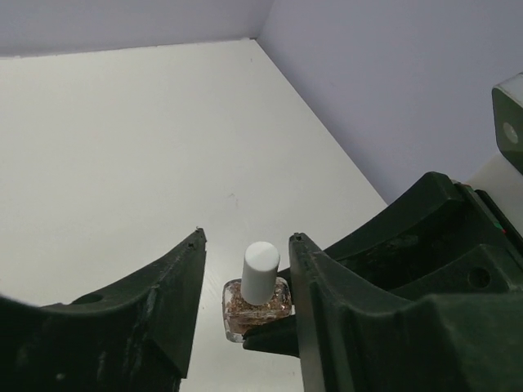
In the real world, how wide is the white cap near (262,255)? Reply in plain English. The breadth of the white cap near (262,255) is about 15 millimetres.
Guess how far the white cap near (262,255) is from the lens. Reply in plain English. Looking through the camera, the white cap near (262,255) is about 136 millimetres away.
